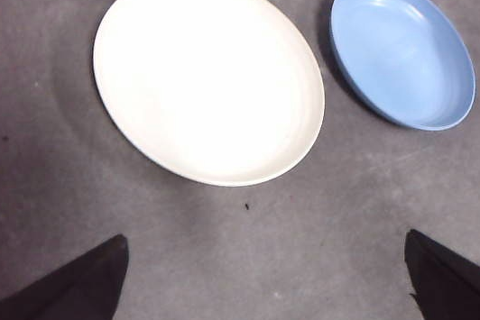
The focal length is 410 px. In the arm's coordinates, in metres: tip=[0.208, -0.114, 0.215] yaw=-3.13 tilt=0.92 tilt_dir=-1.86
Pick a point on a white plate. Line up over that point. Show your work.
White plate: at (208, 77)
Going straight down, the gripper lands at: (167, 317)
Offset right in the image ≈ 0.011 m
Offset up in the image ≈ 0.200 m
Image right, in the arm's axes = (cos(yaw), sin(yaw)) = (cos(-3.13), sin(-3.13)) = (-1.000, -0.012)
Image up, in the arm's axes = (-sin(yaw), cos(yaw)) = (0.012, -1.000)
Move = offset right × image right + offset up × image up = 0.011 × (-1.000, -0.012) + 0.200 × (0.012, -1.000) = (-0.009, -0.200) m
New position = tip + move = (0.208, -0.114) + (-0.009, -0.200) = (0.199, -0.314) m
Distance to move = √((-0.009)² + (-0.200)²) = 0.200 m
Already lined up (within 0.02 m)? 0.200 ≥ 0.02, so no
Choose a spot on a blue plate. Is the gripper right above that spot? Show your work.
Blue plate: at (402, 50)
Going straight down, the gripper lands at: (167, 317)
Offset right in the image ≈ 0.244 m
Offset up in the image ≈ 0.306 m
Image right, in the arm's axes = (cos(yaw), sin(yaw)) = (cos(-3.13), sin(-3.13)) = (-1.000, -0.012)
Image up, in the arm's axes = (-sin(yaw), cos(yaw)) = (0.012, -1.000)
Move = offset right × image right + offset up × image up = 0.244 × (-1.000, -0.012) + 0.306 × (0.012, -1.000) = (-0.240, -0.309) m
New position = tip + move = (0.208, -0.114) + (-0.240, -0.309) = (-0.032, -0.423) m
Distance to move = √((-0.240)² + (-0.309)²) = 0.391 m
Lined up (within 0.02 m)? 0.391 ≥ 0.02, so no
